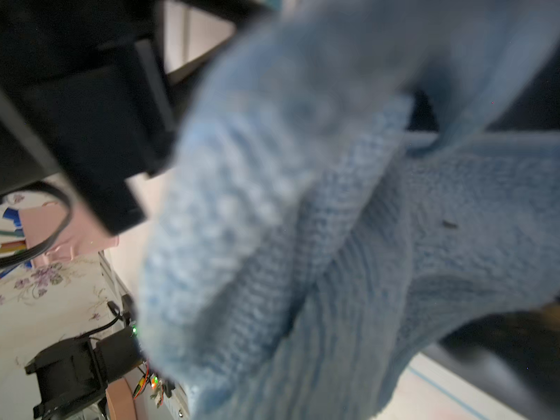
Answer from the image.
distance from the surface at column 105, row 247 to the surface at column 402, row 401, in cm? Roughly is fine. 48 cm
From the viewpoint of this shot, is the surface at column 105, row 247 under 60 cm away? yes
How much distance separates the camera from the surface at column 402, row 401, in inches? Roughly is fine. 4 in
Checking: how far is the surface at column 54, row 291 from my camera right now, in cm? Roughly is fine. 54 cm
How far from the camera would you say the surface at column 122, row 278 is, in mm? 449 mm
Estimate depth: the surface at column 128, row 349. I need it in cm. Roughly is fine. 36 cm
